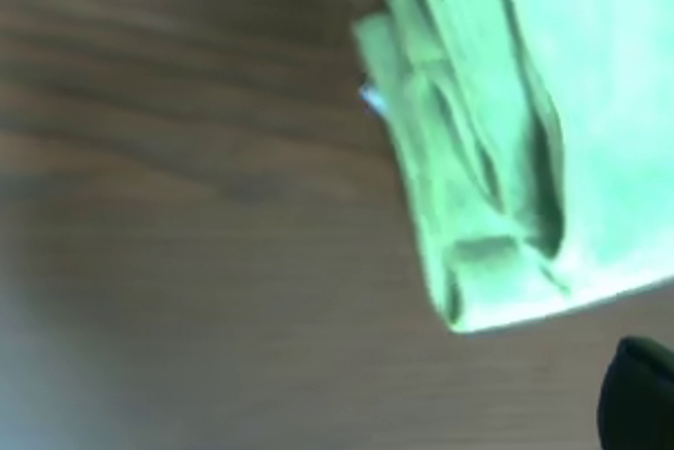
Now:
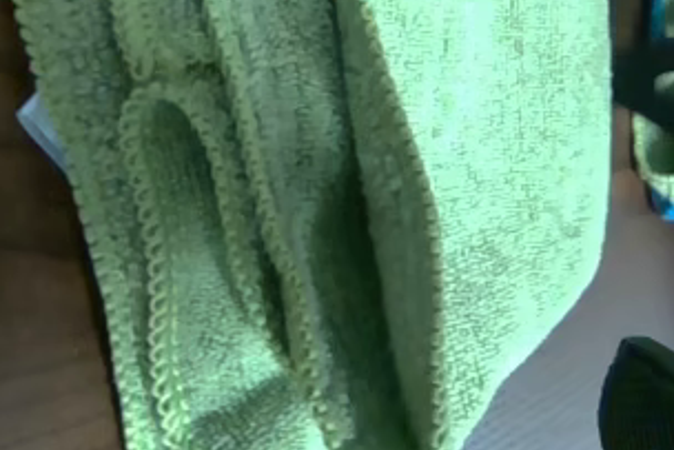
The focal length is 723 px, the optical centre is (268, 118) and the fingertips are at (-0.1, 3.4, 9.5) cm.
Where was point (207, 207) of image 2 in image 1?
[452, 132]
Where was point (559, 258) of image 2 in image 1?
out of view
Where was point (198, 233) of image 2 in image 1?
[448, 144]
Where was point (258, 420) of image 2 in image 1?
[492, 246]
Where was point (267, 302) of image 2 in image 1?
[487, 178]
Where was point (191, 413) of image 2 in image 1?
[452, 237]
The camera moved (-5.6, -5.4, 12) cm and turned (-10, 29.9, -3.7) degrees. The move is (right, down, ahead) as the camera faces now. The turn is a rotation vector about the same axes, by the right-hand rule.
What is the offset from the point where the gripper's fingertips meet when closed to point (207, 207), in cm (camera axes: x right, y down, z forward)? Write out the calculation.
Same point in image 1: (452, 132)
Lens distortion: small
Corrected for the turn = (452, 132) rotated by (10, -29.9, 3.7) degrees = (68, 1)
Shift in y = 1 − 207 = -206 px
Pixels from centre = 1 − 118 = -117 px
Depth = (focal length × move down − pixels from centre × move ahead) ÷ shift = (723 × (-5.4) − (-117) × 12) ÷ (-206) = (-3904.2 − (-1404)) ÷ (-206) = -2500.2 ÷ (-206) = 12.1 cm
Right of the camera = (x − centre x) × depth ÷ focal length = (207 − 268) × 12.1 ÷ 723 = -1.0 cm
Down from the camera = (y − centre y) × depth ÷ focal length = (207 − 118) × 12.1 ÷ 723 = 1.5 cm
From the fingertips = (right, down, depth) − fingertips = (-1.0, 1.5, 12.1) − (-0.1, 3.4, 9.5) = (-0.9, -1.9, 2.6) cm
Would the fingertips close on that exact spot? no
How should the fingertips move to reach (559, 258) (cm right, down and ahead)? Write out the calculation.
Same point in image 1: out of view, so can't triangulate
Depth ≈ 17.6 cm
Right of the camera = (x − centre x) × depth ÷ focal length = (559 − 268) × 17.6 ÷ 723 = 7.1 cm
Down from the camera = (y − centre y) × depth ÷ focal length = (258 − 118) × 17.6 ÷ 723 = 3.4 cm
From the fingertips = (right, down, depth) − fingertips = (7.1, 3.4, 17.6) − (-0.1, 3.4, 9.5) = (7.2, 0.0, 8.1) cm
Would the fingertips close on that exact spot? no
